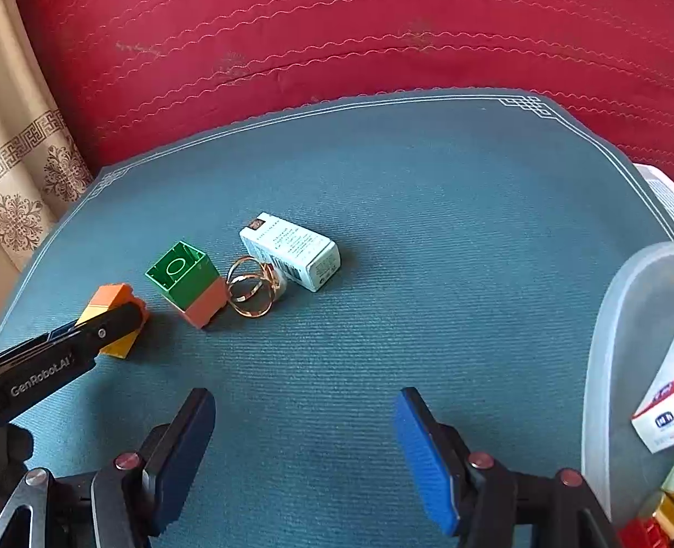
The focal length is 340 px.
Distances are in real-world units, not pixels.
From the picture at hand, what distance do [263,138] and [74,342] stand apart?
13.26 inches

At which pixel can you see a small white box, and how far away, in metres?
(290,249), 0.193 metres

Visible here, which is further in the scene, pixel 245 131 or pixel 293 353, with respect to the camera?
pixel 245 131

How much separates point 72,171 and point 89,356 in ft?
1.840

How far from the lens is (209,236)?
0.262 meters

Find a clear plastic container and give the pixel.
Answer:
[603,370]

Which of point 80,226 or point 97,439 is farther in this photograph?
point 80,226

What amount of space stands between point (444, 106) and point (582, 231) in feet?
0.850

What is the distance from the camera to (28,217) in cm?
41.4

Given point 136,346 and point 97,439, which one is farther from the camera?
point 136,346

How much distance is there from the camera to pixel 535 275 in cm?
17.7

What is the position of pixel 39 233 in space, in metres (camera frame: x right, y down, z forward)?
(-0.542, -0.092, 0.439)

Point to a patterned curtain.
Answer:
(8, 162)

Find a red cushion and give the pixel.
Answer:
(337, 13)

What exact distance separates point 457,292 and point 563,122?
1.102 feet

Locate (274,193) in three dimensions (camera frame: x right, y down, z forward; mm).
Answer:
(-54, -71, 287)

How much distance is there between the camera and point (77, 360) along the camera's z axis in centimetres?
12.6

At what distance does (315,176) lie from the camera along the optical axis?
0.965 ft

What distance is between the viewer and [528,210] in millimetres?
218

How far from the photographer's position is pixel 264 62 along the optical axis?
0.467 metres

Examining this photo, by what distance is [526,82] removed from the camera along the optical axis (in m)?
0.462
